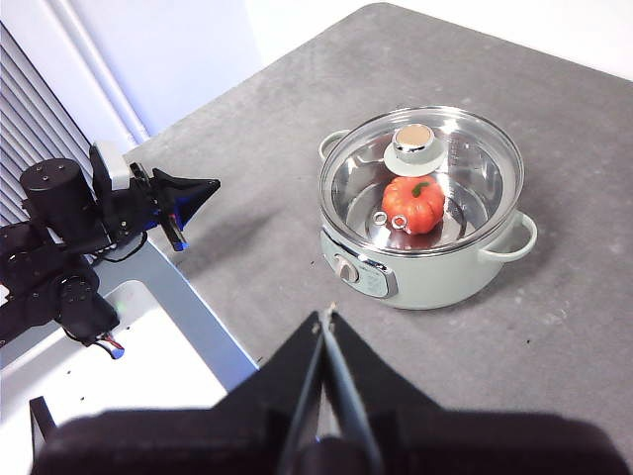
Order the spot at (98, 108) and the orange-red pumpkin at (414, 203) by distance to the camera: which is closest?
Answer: orange-red pumpkin at (414, 203)
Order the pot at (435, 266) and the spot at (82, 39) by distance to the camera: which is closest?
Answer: pot at (435, 266)
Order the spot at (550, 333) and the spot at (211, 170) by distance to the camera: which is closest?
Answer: spot at (550, 333)
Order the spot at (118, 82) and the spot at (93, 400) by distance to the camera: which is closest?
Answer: spot at (93, 400)
